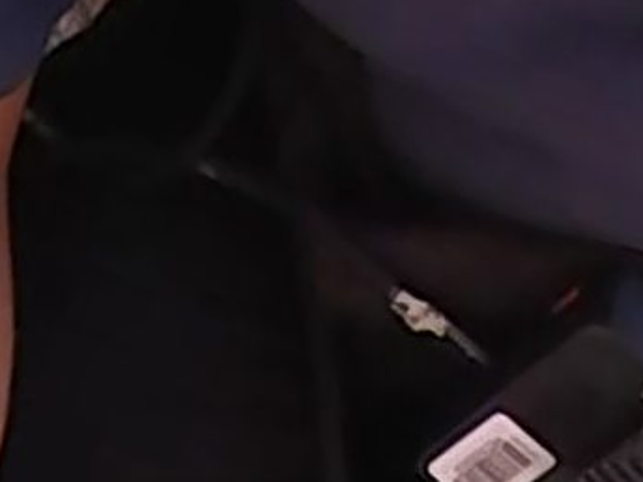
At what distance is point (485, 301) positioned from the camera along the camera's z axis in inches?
15.02

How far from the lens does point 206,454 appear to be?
0.428 meters

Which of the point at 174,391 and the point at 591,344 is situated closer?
the point at 591,344

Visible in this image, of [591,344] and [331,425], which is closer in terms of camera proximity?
[591,344]

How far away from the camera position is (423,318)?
0.385 metres

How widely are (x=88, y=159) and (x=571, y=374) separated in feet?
0.507

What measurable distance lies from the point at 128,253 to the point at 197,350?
35 millimetres

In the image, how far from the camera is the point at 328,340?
41.2cm

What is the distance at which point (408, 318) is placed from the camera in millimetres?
385

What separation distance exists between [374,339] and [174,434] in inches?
2.61

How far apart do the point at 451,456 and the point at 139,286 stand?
104mm

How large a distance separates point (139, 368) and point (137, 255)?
33mm

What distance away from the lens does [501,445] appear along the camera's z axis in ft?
1.221

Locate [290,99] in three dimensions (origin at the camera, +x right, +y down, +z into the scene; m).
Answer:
(-0.009, -0.039, 0.404)

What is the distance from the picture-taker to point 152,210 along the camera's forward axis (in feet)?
1.369

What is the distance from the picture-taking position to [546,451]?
14.53 inches

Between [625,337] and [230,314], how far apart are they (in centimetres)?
12.5

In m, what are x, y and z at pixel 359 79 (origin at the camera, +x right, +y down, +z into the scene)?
(0.011, -0.045, 0.406)

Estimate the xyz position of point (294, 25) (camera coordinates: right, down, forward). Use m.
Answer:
(-0.007, -0.060, 0.403)

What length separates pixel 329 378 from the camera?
413 millimetres
